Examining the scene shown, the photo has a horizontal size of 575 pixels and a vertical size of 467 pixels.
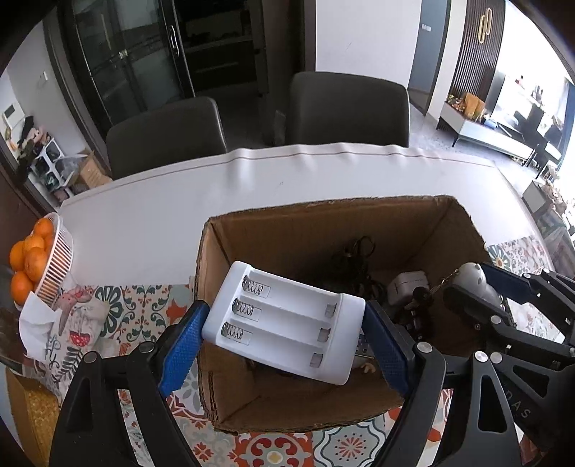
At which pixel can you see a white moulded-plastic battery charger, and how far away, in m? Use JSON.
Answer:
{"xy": [283, 323], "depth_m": 0.108}

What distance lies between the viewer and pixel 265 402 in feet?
0.56

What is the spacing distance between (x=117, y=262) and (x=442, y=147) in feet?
8.73

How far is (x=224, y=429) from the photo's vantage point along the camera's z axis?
0.09m

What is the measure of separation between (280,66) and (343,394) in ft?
5.05

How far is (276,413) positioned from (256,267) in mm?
144

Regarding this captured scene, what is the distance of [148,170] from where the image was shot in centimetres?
45.4

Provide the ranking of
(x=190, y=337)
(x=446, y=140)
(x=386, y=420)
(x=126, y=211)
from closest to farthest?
(x=190, y=337), (x=386, y=420), (x=126, y=211), (x=446, y=140)

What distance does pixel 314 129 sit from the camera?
580mm

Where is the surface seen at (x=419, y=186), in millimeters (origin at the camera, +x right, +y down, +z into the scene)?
(279, -121, 387)

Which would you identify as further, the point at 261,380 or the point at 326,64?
the point at 326,64

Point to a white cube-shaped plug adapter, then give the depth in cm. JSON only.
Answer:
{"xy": [408, 293], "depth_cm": 22.2}

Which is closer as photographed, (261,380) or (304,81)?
(261,380)

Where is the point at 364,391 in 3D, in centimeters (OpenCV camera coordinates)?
(7.3, 13.5, 16.0)

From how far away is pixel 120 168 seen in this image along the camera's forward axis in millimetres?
478

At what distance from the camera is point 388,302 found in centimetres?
25.1

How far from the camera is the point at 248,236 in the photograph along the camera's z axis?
0.18m

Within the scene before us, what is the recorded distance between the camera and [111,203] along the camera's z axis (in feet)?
1.33

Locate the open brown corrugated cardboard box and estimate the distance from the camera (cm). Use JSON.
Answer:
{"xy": [323, 223], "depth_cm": 18.1}

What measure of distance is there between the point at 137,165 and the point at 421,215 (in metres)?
0.64
